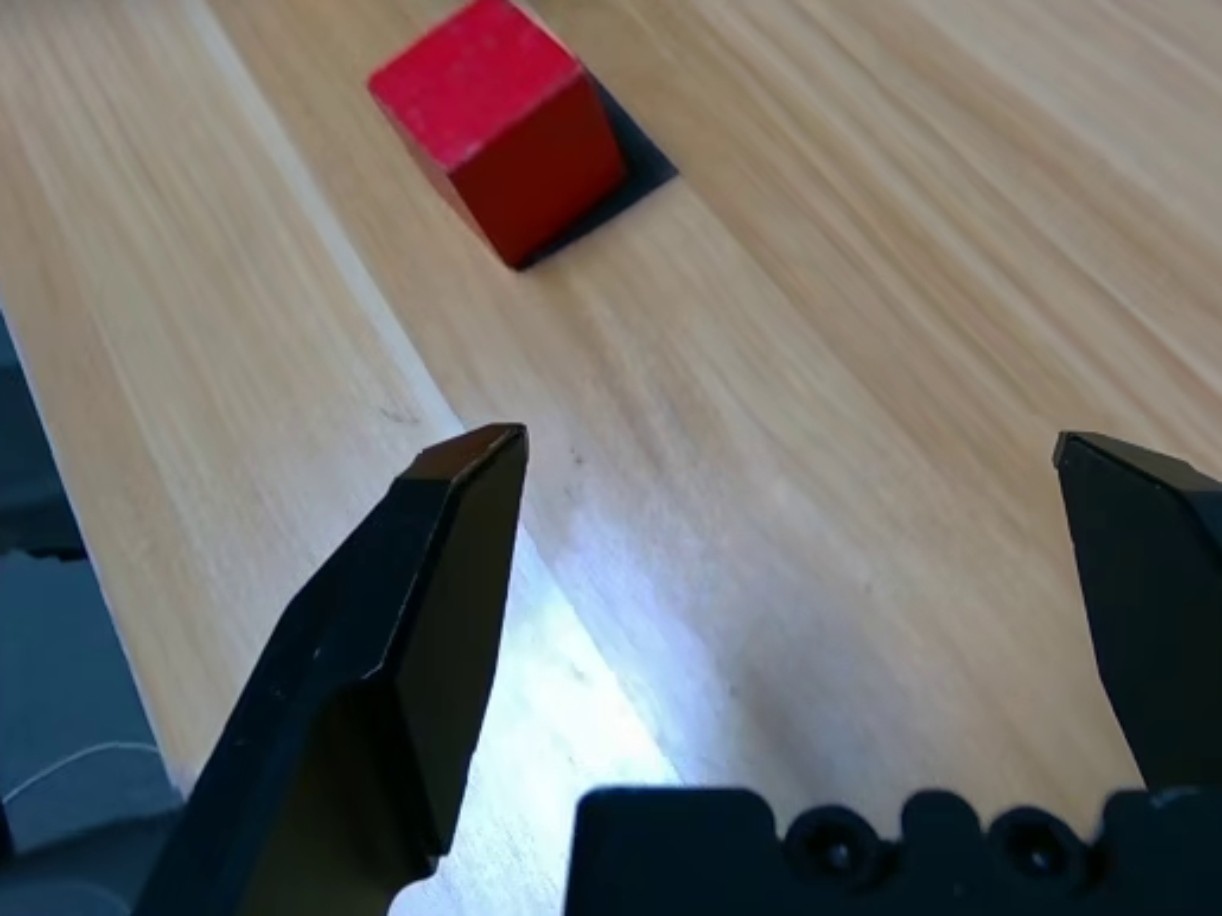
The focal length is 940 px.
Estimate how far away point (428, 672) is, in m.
0.089
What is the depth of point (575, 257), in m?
0.242
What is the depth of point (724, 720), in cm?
18.9
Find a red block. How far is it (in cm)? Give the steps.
Pixel: (494, 122)
Edges: (435, 27), (579, 219)
Span in pixels = sqrt((579 - 435)^2 + (219 - 27)^2) = 240 px
True span ≈ 5.6 cm
Depth = focal length * true span / span in pixels = 940 * 5.6 / 240 = 21.9 cm
